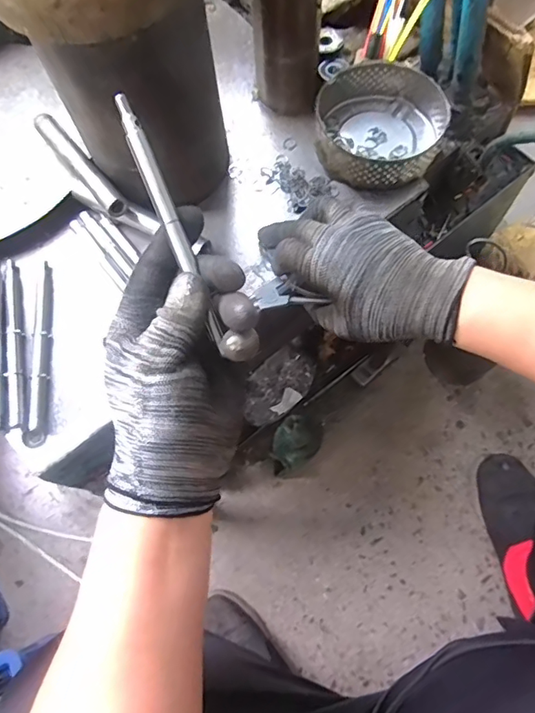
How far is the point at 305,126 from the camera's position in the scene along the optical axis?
526mm

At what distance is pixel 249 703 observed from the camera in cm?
36.8

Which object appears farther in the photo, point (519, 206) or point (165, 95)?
point (519, 206)

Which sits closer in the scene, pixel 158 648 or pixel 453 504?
pixel 158 648

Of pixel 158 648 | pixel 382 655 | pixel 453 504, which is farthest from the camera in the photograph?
pixel 453 504

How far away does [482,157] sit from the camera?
612mm

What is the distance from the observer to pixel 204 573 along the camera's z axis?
0.958 feet

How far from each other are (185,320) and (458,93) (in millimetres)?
496

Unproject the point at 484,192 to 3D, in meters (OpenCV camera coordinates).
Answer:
(0.316, -0.238, 0.714)

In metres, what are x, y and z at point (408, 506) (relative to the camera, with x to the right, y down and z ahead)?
(0.237, 0.251, 0.809)

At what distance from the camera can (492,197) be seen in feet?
2.271

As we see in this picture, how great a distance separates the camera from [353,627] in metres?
0.749

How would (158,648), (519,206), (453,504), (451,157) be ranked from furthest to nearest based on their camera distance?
1. (519,206)
2. (453,504)
3. (451,157)
4. (158,648)

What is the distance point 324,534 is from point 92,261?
1.877 feet

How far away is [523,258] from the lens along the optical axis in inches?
33.43

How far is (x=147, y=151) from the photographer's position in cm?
29.5

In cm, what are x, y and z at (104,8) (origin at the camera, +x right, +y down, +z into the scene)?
(-9.7, -20.9, 30.2)

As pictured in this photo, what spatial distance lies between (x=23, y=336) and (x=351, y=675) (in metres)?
0.668

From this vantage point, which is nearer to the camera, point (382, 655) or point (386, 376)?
point (382, 655)

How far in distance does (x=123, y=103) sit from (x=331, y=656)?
774mm

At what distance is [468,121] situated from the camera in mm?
614

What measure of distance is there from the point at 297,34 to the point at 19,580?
878mm

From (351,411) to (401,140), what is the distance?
0.486 metres
